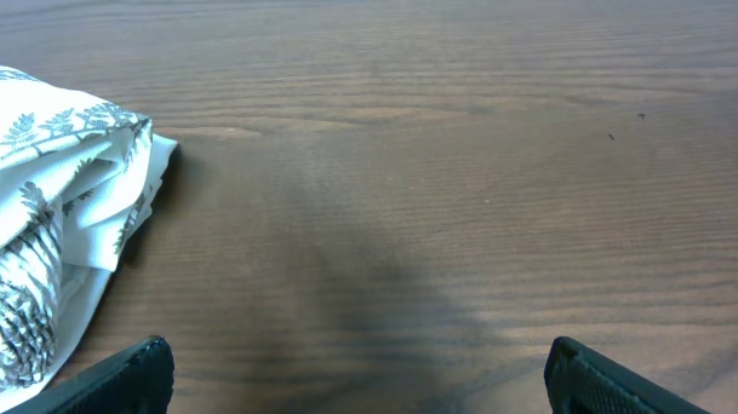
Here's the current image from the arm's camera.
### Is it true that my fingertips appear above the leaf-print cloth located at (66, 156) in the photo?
No.

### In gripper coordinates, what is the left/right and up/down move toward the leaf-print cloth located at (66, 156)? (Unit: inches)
You'd move 5 in left and 1 in up.

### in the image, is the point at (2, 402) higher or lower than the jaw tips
The point at (2, 402) is lower in the image.

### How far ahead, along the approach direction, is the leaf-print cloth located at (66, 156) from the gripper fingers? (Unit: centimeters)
8 cm ahead.

